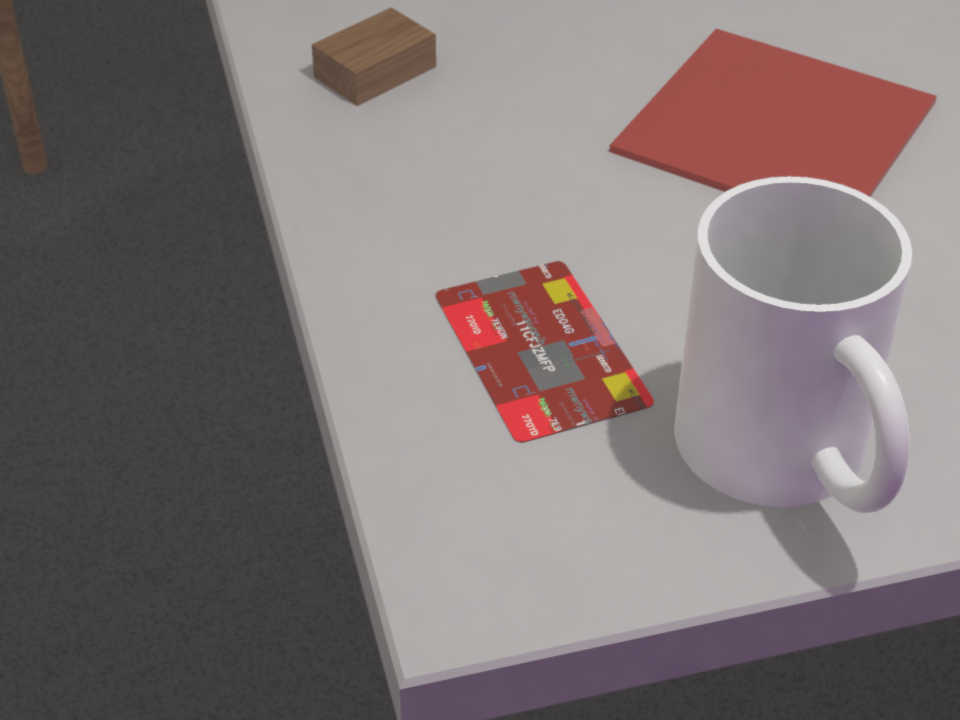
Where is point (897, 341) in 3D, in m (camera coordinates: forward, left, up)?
(0.610, -0.155, 0.007)

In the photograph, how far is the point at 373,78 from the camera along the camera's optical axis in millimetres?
718

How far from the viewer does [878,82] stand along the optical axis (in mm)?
728

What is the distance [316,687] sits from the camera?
4.570ft

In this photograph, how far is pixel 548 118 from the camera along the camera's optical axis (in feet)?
2.342

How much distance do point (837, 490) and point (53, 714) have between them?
3.293 feet

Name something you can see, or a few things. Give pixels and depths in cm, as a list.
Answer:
- card [542,351]: 60.5 cm
- block [374,56]: 71.8 cm

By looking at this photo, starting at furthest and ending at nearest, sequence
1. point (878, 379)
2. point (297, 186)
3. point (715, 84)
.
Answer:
1. point (715, 84)
2. point (297, 186)
3. point (878, 379)

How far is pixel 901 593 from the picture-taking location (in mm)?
535

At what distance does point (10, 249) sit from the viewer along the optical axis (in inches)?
71.46

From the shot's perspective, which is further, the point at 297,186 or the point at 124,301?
the point at 124,301

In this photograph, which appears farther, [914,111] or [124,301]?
[124,301]

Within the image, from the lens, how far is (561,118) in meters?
0.714

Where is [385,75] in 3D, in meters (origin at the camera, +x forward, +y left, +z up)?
(0.722, 0.042, 0.125)

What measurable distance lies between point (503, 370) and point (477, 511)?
6.8cm

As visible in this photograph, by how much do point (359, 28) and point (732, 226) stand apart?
0.850 feet

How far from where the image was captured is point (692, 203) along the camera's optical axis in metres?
0.671

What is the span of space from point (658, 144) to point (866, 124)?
9.2 centimetres
